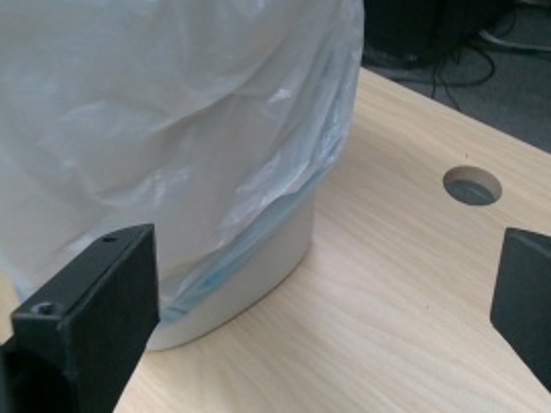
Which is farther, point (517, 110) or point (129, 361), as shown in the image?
point (517, 110)

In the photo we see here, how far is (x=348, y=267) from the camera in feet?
1.098

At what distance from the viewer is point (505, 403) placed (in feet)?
0.859

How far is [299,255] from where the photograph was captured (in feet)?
1.071

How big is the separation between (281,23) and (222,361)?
0.214 meters

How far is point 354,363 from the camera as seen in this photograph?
0.933 ft

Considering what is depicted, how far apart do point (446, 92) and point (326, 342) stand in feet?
5.035

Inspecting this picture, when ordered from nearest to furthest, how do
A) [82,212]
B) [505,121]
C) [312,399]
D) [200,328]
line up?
1. [82,212]
2. [312,399]
3. [200,328]
4. [505,121]

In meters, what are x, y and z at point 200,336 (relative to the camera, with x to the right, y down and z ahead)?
(-0.052, 0.090, 0.303)

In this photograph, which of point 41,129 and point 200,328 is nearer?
point 41,129

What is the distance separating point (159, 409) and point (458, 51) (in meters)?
1.896

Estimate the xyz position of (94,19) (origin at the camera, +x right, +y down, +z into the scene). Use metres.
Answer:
(-0.051, -0.053, 0.126)

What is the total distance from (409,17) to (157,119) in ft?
5.401

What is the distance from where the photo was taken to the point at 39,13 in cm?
11.9

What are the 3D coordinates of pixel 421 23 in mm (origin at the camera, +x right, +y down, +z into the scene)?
(520, -648, 1566)

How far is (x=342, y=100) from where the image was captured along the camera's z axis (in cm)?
22.7

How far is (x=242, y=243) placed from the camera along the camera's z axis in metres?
0.239

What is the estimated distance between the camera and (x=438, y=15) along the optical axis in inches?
60.21

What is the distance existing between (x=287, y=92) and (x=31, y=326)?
0.151m

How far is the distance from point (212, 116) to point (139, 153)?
0.031 meters

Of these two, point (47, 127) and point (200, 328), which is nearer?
point (47, 127)

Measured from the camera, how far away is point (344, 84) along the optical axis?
0.734ft

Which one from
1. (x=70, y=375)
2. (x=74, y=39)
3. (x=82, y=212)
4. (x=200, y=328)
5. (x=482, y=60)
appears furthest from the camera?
(x=482, y=60)
